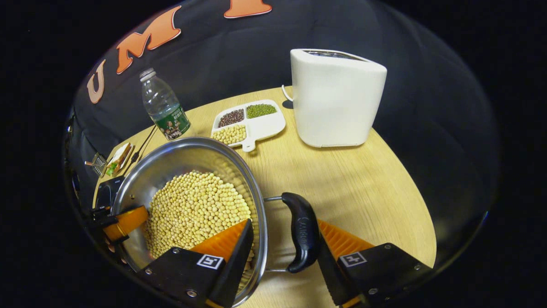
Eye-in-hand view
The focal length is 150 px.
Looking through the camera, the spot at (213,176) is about 20.2 centimeters away.
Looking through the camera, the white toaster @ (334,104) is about 16.2 centimeters away.
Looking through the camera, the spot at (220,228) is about 14.4 centimeters away.
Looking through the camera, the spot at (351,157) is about 20.6 centimeters away.
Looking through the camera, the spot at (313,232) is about 9.8 centimeters away.
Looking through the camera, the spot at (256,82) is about 48.8 centimeters away.
